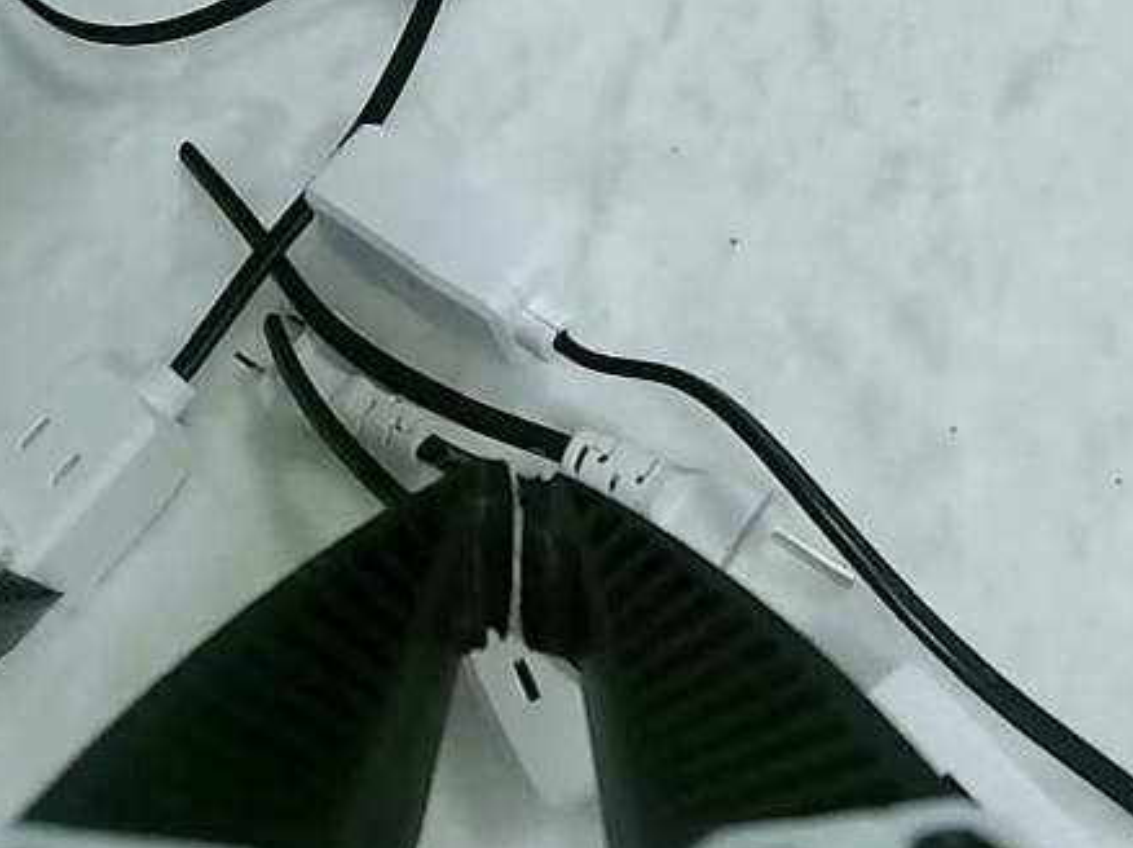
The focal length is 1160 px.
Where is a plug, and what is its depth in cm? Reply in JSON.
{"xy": [84, 471], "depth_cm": 22.3}
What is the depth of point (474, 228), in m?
0.21
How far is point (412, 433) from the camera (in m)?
0.21
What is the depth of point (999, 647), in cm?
18.8
